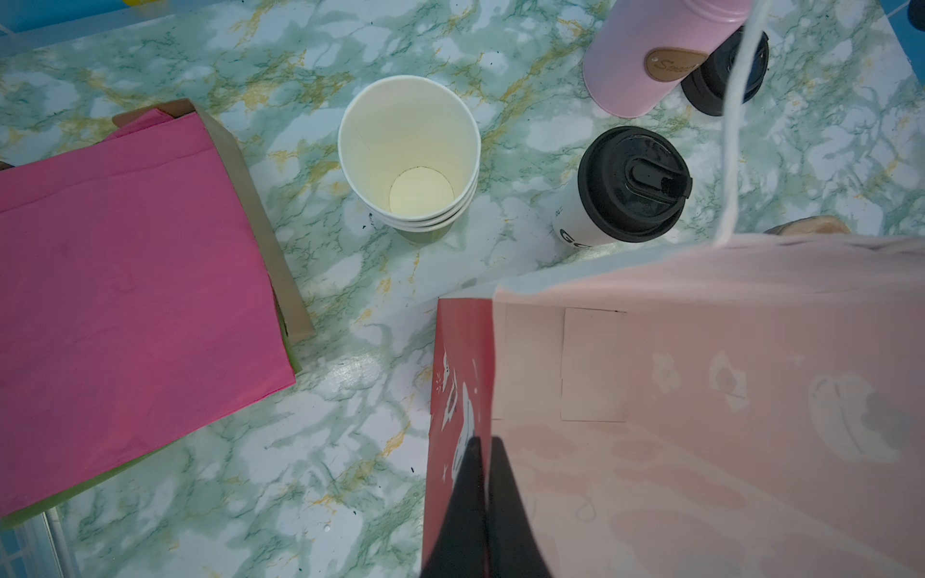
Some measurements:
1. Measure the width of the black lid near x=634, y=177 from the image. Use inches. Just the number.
3.2
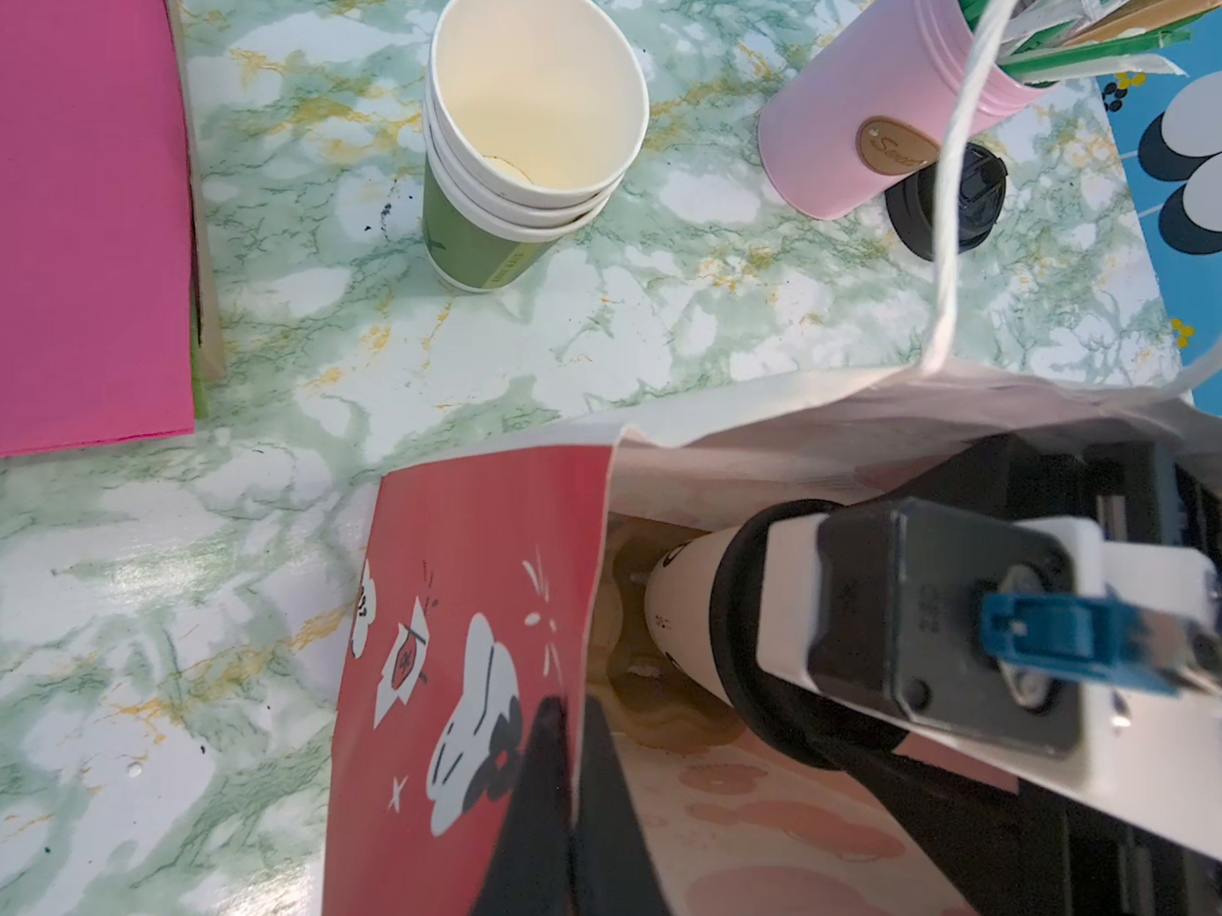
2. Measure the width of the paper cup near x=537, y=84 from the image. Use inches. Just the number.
3.6
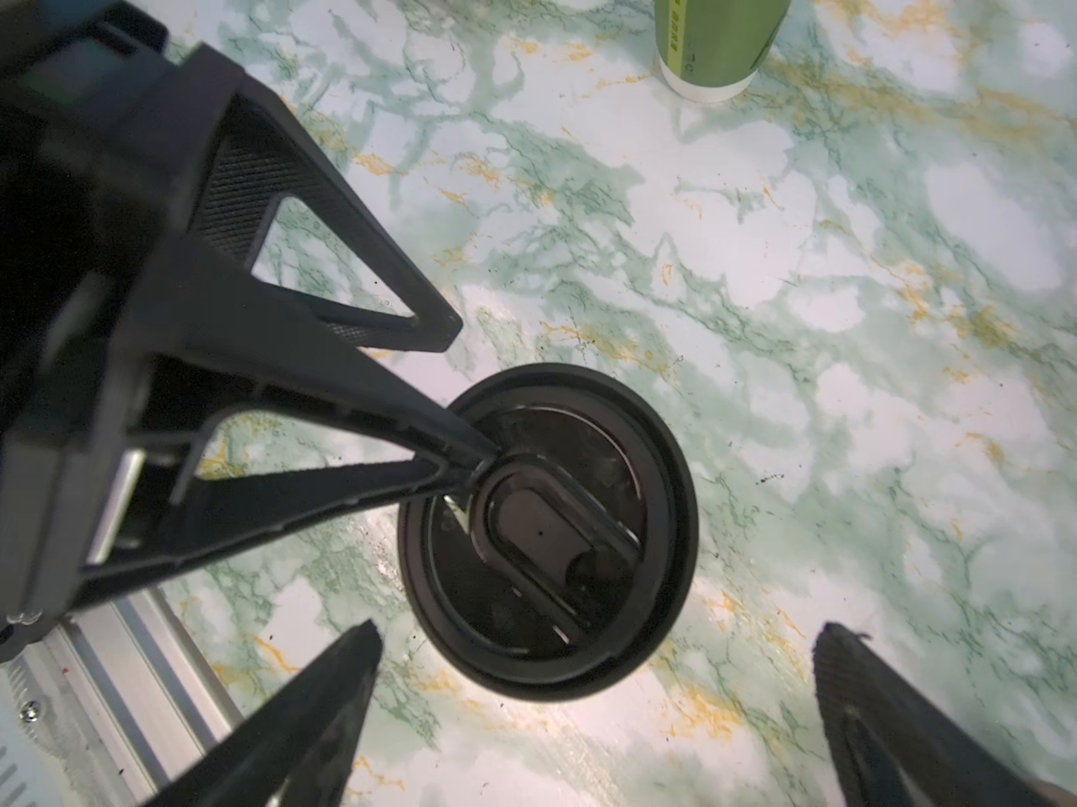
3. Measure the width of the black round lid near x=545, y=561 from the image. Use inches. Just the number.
2.6
